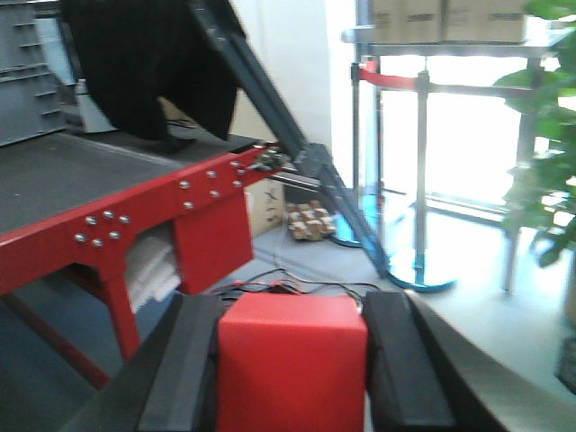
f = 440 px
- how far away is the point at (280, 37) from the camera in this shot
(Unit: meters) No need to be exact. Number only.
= 2.03
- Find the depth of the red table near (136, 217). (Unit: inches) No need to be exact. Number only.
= 38
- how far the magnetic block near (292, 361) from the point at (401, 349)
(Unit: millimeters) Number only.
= 23
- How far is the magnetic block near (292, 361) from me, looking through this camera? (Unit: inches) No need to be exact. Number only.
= 4
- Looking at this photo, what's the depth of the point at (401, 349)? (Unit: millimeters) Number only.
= 89
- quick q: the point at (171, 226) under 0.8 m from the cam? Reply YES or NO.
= NO
